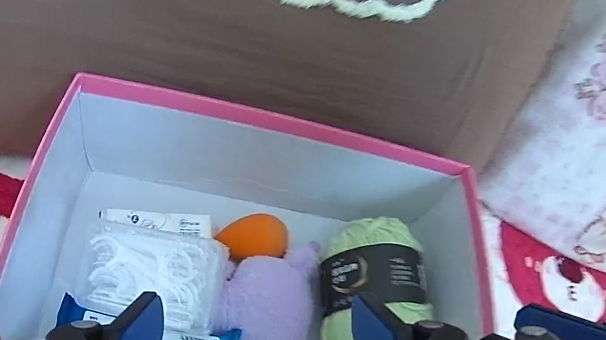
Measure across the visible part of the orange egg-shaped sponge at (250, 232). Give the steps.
True size ≈ 3.1 cm
Edge pixels: (249, 214), (253, 256)
Size in the image = √((253 − 249)² + (256 − 214)²) = 42 px
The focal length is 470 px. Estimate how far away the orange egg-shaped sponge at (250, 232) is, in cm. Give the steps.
Distance = focal length × true size / size in the image = 470 × 3.1 / 42 = 34.7 cm
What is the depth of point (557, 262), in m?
0.44
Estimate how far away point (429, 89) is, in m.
0.30
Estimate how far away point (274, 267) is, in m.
0.32
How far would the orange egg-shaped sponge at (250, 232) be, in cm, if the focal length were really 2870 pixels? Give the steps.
Distance = focal length × true size / size in the image = 2870 × 3.1 / 42 = 211.8 cm
